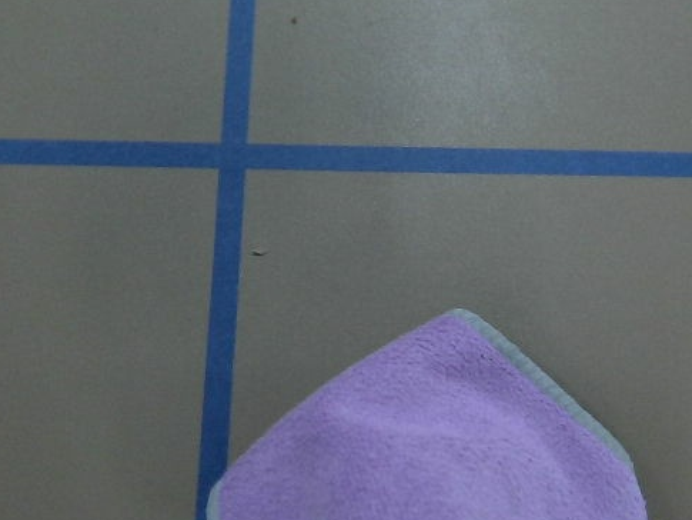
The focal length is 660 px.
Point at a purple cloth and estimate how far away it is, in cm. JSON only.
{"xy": [427, 510], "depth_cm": 17.5}
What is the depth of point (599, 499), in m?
0.22
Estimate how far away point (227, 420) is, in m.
0.24
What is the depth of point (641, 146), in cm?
25.6
